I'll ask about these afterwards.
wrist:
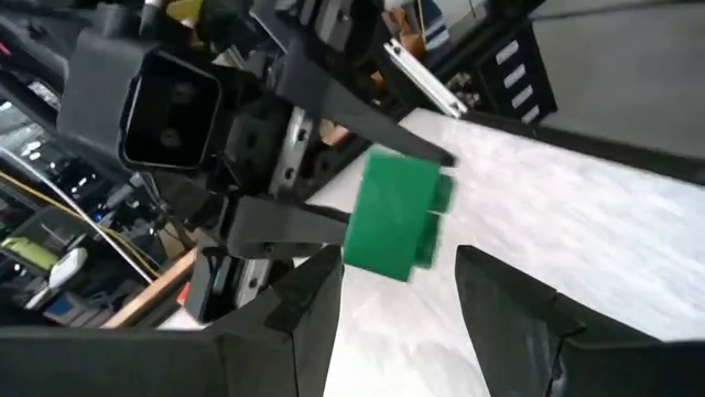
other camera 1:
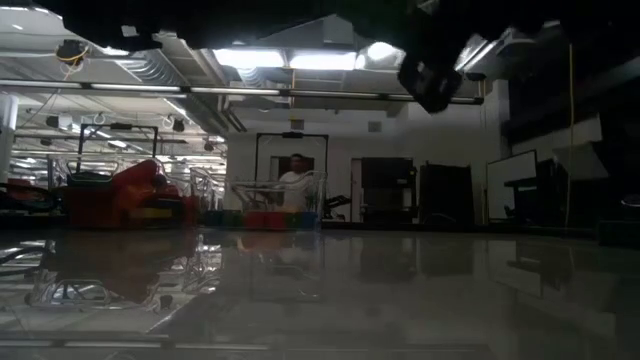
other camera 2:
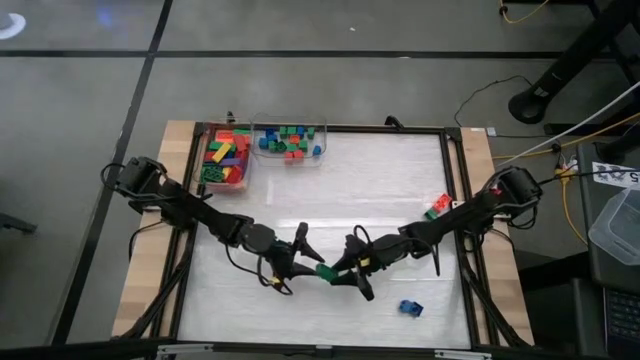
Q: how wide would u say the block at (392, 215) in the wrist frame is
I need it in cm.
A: 2.4 cm
